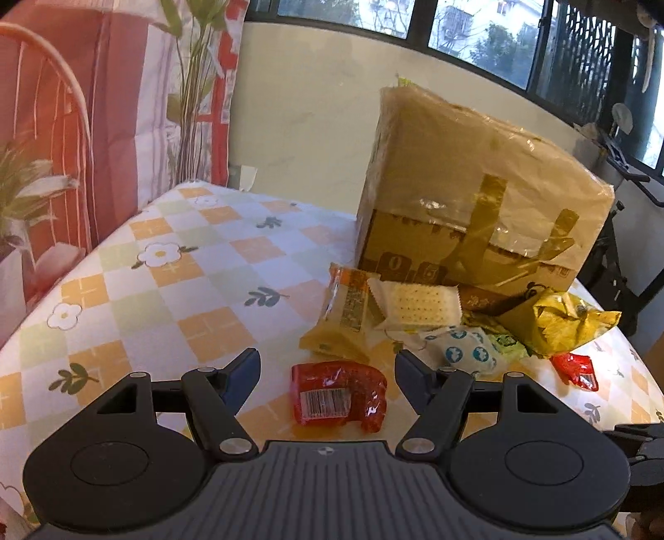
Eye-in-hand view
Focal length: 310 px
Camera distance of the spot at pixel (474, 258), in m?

about 0.318 m

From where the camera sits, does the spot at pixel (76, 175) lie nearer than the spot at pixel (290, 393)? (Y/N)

N

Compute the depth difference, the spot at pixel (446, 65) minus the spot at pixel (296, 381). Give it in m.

about 0.907 m

